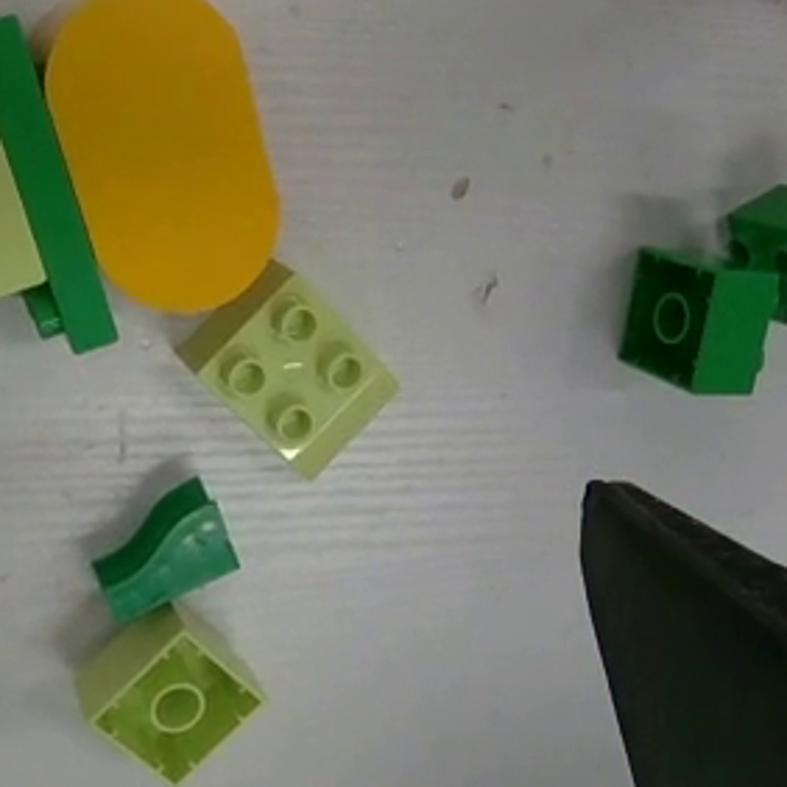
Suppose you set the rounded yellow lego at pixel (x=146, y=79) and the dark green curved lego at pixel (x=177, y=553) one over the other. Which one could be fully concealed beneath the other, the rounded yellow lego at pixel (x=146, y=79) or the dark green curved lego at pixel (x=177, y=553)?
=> The dark green curved lego
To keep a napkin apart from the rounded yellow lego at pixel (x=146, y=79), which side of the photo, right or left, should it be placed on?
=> Right
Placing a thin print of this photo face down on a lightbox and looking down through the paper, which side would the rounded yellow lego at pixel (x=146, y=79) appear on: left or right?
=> Right
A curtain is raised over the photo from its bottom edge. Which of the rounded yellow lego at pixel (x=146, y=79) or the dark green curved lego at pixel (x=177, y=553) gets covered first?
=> The dark green curved lego
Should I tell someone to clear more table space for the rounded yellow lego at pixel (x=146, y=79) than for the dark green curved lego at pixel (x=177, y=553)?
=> Yes
